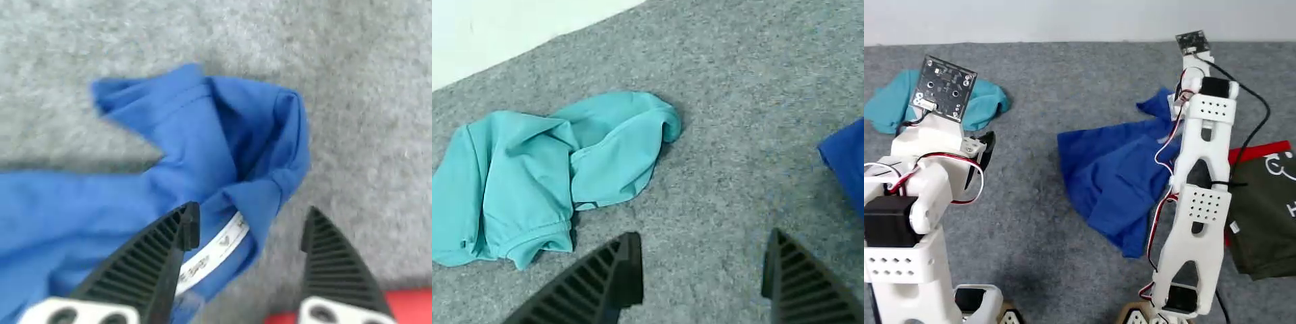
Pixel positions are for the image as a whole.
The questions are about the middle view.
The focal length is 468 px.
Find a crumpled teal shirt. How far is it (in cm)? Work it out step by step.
Pixel: (537, 177)
Edge pixels: (529, 115), (551, 249)
Span in the image = sqrt((551 - 529)**2 + (249 - 115)**2) = 136 px
True span ~ 11.3 cm
Distance = focal length * true span / span in the image = 468 * 11.3 / 136 = 38.9 cm
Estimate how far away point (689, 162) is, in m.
0.39
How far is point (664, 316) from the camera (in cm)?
33.9
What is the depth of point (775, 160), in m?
0.37
